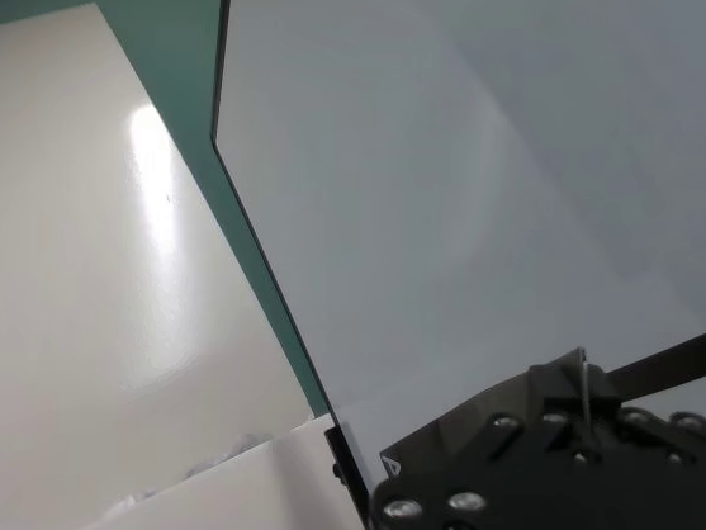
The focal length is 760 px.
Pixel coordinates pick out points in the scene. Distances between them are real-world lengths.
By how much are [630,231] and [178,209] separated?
3.939 ft

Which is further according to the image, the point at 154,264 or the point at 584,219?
the point at 154,264

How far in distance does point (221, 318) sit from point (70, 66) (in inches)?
26.30

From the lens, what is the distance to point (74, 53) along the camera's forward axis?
1.62m

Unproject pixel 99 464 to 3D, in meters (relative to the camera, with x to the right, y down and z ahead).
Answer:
(-0.384, 0.303, 1.185)

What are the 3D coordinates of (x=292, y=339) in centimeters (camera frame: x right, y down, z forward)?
(-10.4, 12.7, 132.1)

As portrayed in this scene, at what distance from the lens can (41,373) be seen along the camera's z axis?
49.51 inches

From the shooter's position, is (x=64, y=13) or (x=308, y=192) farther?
(x=64, y=13)

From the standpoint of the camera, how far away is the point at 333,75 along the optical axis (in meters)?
0.57

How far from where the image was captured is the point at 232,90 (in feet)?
2.86

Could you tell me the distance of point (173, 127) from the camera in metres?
1.55

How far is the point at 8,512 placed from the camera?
1143 millimetres

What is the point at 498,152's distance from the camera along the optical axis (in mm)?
403

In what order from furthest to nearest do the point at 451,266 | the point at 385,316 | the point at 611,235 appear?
the point at 385,316, the point at 451,266, the point at 611,235

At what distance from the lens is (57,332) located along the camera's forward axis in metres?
1.30

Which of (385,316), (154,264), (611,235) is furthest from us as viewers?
(154,264)

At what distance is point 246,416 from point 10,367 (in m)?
0.39

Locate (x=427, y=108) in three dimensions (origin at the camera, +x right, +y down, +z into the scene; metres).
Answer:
(0.045, -0.093, 0.456)

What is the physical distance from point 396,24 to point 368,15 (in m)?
0.04

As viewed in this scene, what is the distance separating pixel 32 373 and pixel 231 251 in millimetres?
385

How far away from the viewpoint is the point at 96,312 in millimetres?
1319

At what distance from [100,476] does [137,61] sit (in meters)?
0.89

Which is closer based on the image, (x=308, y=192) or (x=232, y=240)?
(x=308, y=192)
